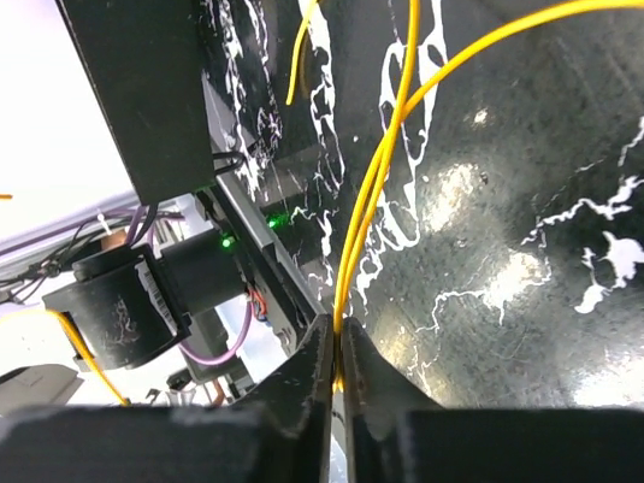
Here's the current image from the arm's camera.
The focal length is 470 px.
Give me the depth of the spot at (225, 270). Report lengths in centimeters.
38.7
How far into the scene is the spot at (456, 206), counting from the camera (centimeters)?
13.8
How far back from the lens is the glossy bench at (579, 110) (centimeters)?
9.1
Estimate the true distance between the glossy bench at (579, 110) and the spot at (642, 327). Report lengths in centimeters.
4.8
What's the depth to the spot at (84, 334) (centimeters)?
34.5
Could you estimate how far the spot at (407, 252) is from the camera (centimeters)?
17.5
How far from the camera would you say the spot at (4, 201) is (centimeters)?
62.3
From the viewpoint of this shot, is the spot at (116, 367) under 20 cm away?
Nope.
